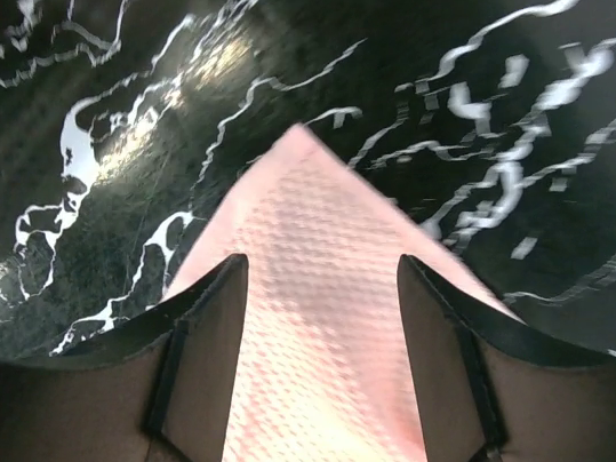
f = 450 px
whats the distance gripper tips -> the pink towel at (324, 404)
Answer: 7.2 cm in a straight line.
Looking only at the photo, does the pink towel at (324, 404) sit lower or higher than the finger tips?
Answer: The pink towel at (324, 404) is lower in the photo.
